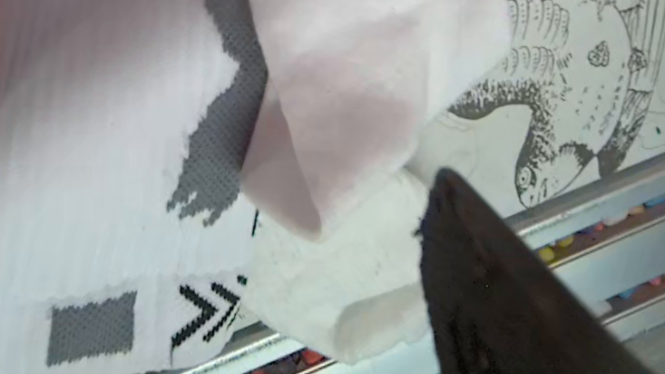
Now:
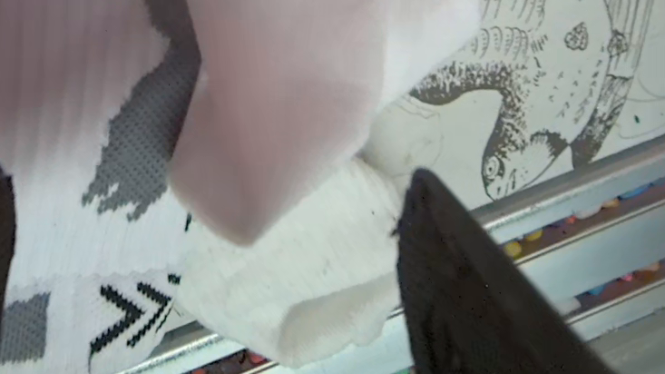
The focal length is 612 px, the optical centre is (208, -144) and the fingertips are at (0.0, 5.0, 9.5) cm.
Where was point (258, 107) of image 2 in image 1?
[318, 122]
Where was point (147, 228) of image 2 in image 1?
[220, 232]
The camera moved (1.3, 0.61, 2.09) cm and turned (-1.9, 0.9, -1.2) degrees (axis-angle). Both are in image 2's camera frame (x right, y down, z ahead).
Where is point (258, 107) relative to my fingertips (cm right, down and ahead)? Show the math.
Match in image 1: (318, 122)
Lens distortion: small
Corrected for the turn = (318, 122) rotated by (1.9, -0.9, 1.2) degrees = (301, 100)
Shift in x = 301 - 258 = 43 px
Pixels from centre = 301 - 208 = 93 px
Depth = (focal length * move right - pixels from centre * move ahead) / shift = (612 * 1.3 - 93 * 2.09) / 43 = (795.6 - 194.37) / 43 = 601.23 / 43 = 14.0 cm
Right of the camera ≈ 1.2 cm
Down from the camera ≈ 5.4 cm
Offset = (right, down, depth) - fingertips = (1.2, 5.4, 14.0) - (0.0, 5.0, 9.5) = (1.2, 0.4, 4.5) cm
Would the fingertips close on that exact spot? no
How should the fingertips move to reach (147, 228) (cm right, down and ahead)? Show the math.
Match in image 1: (220, 232)
Lens distortion: small
Corrected for the turn = (220, 232) rotated by (1.9, -0.9, 1.2) degrees = (203, 205)
Shift in x = 203 - 147 = 56 px
Pixels from centre = 203 - 208 = -5 px
Depth = (focal length * move right - pixels from centre * move ahead) / shift = (612 * 1.3 - (-5) * 2.09) / 56 = (795.6 - (-10.45)) / 56 = 806.05 / 56 = 14.4 cm
Right of the camera ≈ -1.4 cm
Down from the camera ≈ 8.2 cm
Offset = (right, down, depth) - fingertips = (-1.4, 8.2, 14.4) - (0.0, 5.0, 9.5) = (-1.4, 3.2, 4.9) cm
Would the fingertips close on that exact spot? no
